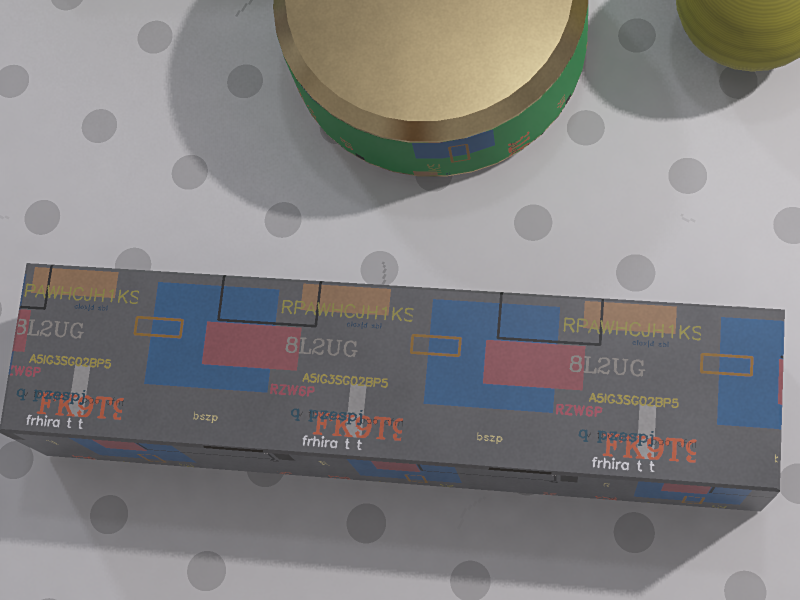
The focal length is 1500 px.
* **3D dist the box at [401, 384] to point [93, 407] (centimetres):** 7.7
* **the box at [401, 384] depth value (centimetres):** 36.7
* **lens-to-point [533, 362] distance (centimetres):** 36.5
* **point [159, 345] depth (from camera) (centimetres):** 37.6
